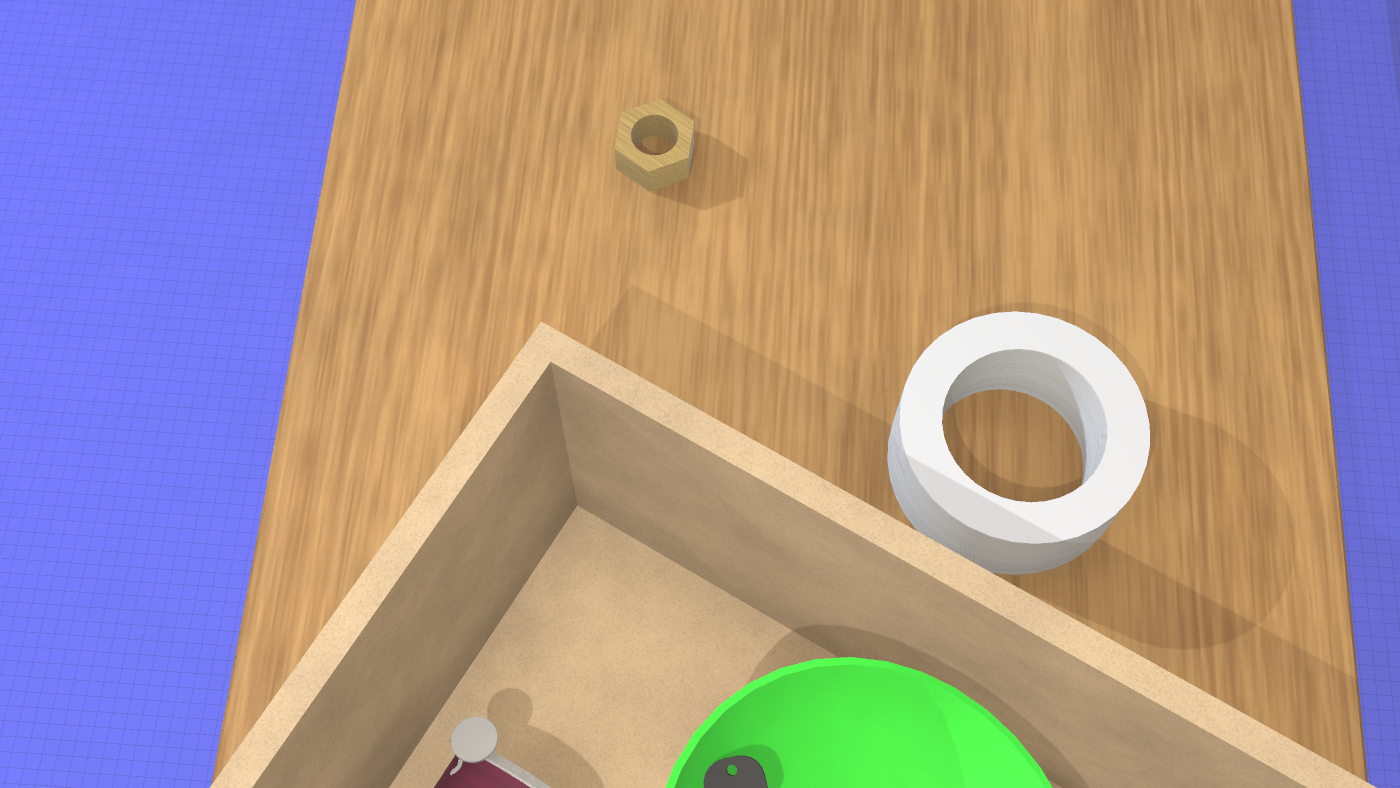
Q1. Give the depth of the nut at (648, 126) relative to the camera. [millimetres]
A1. 837 mm

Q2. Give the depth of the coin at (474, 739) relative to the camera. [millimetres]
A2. 656 mm

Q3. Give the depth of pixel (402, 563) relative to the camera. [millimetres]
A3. 576 mm

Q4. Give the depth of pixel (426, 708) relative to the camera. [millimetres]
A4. 699 mm

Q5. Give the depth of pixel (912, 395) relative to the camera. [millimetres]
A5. 737 mm

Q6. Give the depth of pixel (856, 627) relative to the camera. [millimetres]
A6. 680 mm

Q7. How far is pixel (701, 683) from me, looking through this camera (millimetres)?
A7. 729 mm

